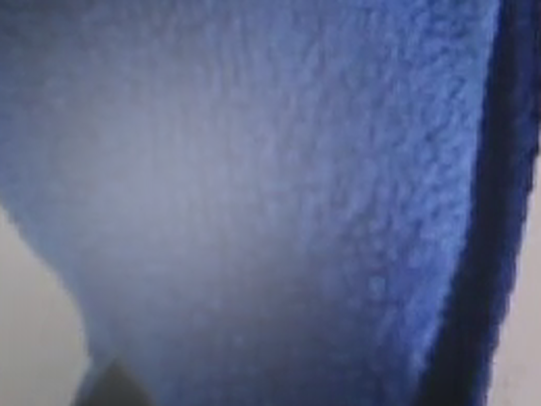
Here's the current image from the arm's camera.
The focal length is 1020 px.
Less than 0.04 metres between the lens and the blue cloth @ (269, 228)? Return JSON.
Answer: {"estimate": false}
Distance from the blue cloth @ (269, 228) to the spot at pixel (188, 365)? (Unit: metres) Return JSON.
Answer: {"estimate_m": 0.013}
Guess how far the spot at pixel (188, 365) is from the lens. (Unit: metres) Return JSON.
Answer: {"estimate_m": 0.086}
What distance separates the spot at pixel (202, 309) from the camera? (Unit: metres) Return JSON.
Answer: {"estimate_m": 0.085}
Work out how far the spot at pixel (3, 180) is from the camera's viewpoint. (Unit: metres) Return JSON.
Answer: {"estimate_m": 0.090}
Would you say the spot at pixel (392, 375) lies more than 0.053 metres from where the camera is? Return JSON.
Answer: {"estimate": true}
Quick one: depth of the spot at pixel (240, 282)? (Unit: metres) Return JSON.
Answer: {"estimate_m": 0.084}
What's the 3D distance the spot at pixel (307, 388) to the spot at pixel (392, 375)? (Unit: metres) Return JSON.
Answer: {"estimate_m": 0.007}
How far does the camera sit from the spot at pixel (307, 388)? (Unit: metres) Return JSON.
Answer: {"estimate_m": 0.086}
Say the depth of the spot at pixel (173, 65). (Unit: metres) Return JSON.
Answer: {"estimate_m": 0.082}
